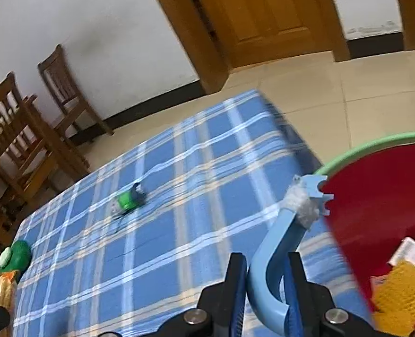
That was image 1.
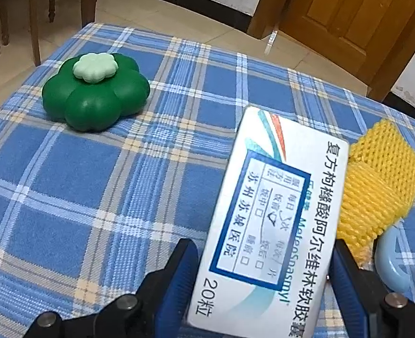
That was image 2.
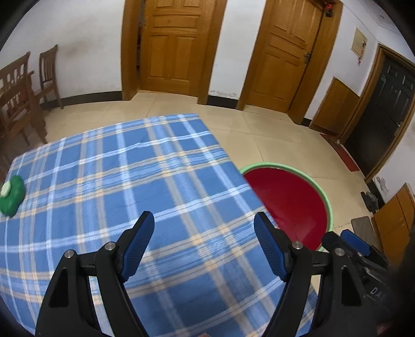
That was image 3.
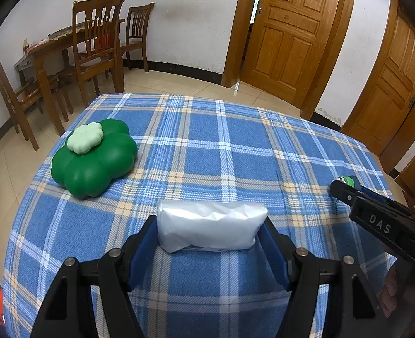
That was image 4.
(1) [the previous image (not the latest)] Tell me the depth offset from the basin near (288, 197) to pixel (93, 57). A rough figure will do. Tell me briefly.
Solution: Just about 68 centimetres.
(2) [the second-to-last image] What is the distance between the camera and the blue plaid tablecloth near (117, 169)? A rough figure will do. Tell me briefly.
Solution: Estimated at 24 centimetres.
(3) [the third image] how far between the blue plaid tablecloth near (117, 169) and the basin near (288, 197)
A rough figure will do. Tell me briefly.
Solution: approx 41 centimetres
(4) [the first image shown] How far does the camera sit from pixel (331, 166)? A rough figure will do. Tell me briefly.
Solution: 27 centimetres from the camera.
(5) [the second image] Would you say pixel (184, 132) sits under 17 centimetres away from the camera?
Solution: no
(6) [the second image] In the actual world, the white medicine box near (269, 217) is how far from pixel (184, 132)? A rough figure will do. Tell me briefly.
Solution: Close to 15 centimetres.
